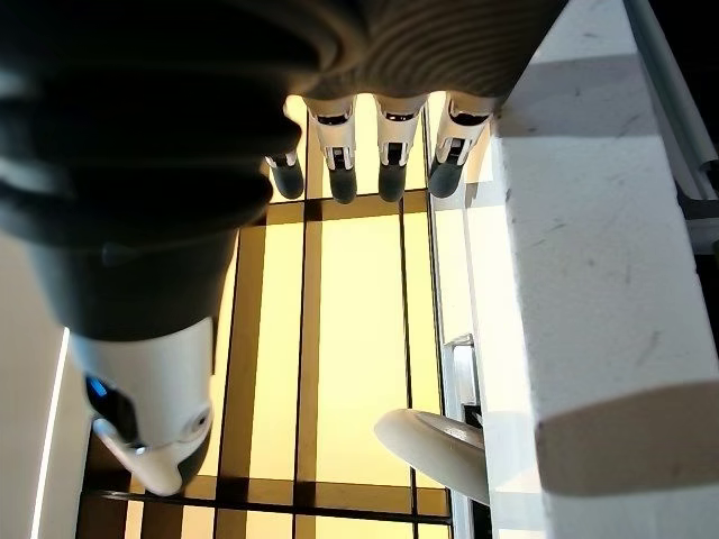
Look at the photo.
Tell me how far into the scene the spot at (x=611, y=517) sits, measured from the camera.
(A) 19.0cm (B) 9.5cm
(B) 9.5cm
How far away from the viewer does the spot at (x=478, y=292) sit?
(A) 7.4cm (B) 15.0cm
(B) 15.0cm
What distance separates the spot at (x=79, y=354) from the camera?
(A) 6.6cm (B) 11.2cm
(A) 6.6cm
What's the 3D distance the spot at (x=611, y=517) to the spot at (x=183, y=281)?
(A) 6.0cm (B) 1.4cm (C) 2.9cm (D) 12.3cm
(D) 12.3cm
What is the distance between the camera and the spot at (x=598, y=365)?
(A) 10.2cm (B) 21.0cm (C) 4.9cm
(A) 10.2cm
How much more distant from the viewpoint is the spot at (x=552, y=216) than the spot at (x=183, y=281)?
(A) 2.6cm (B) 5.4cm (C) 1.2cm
(B) 5.4cm
